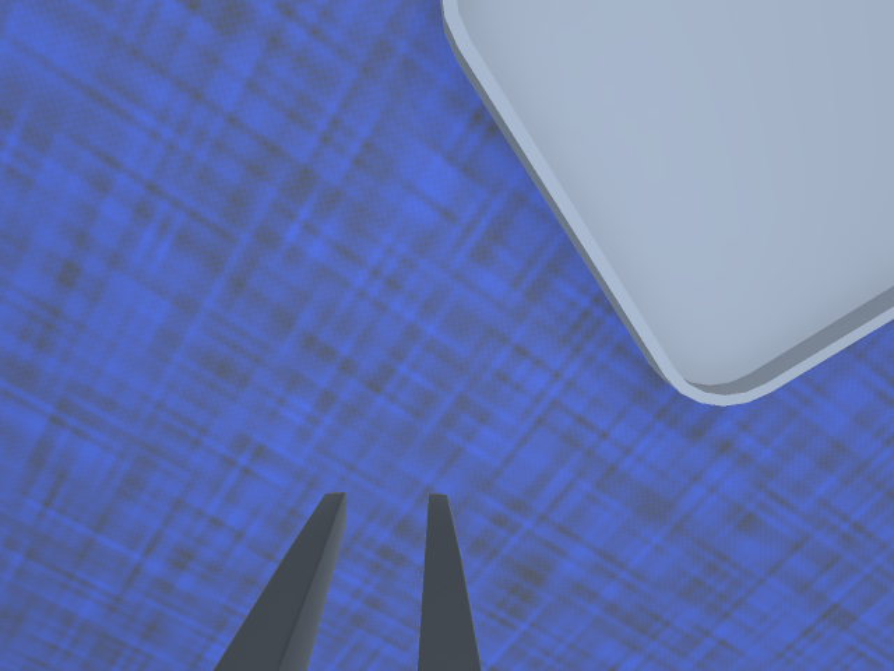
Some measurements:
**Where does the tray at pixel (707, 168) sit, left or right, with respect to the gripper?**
right

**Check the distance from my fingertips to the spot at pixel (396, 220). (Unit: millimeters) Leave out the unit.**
82

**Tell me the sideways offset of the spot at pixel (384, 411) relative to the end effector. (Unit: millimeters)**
left by 9

